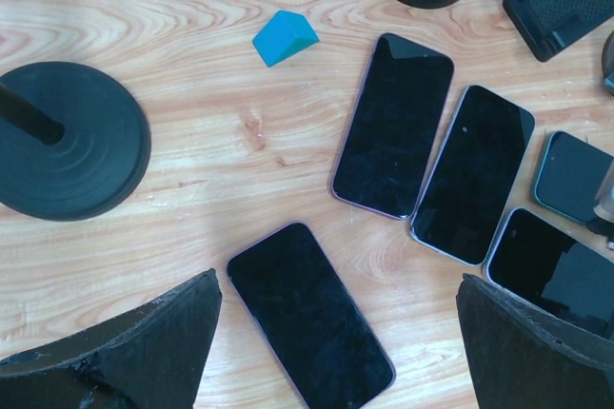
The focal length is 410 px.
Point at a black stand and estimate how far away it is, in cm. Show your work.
Location: (58, 165)
Edges: (12, 208), (48, 62)
Size in the image = sqrt((48 - 12)^2 + (208 - 62)^2) = 150 px
Physical size ≈ 10.3 cm
Depth = focal length * physical size / size in the image = 410 * 10.3 / 150 = 28.2 cm
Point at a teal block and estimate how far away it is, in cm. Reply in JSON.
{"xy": [286, 37], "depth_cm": 31.2}
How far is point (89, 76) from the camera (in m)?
0.285
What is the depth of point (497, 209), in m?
0.346
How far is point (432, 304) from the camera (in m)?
0.336
